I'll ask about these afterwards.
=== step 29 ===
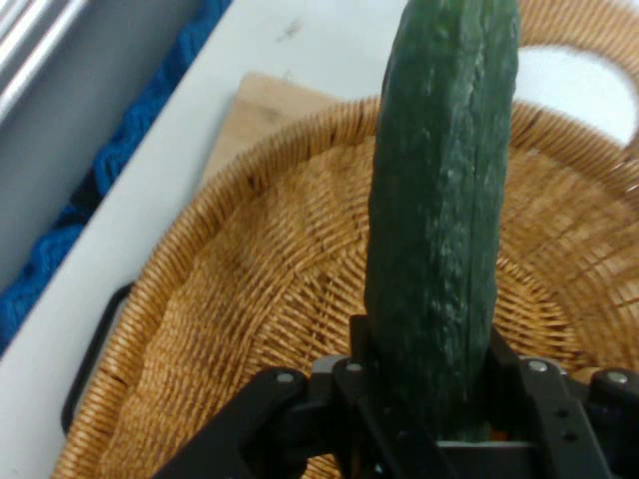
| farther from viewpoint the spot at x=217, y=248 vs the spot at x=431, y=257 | The spot at x=217, y=248. |
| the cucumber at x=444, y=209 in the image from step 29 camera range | 13.0 cm. |
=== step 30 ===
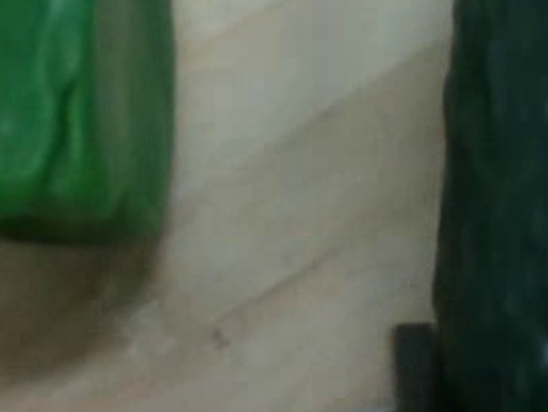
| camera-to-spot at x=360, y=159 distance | 20.5 cm. |
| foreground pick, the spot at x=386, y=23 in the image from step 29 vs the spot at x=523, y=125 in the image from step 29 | The spot at x=523, y=125 in the image from step 29. |
